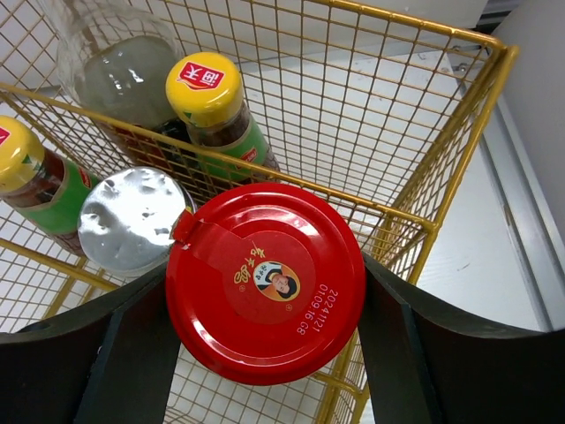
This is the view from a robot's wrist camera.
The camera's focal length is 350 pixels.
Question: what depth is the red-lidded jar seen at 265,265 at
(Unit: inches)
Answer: 4.4

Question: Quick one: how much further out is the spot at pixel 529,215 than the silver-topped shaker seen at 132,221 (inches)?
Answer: 7.6

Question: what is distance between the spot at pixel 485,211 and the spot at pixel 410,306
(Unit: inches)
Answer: 13.2

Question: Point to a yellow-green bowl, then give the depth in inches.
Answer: yellow-green bowl not visible

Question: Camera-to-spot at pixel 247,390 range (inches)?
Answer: 12.3

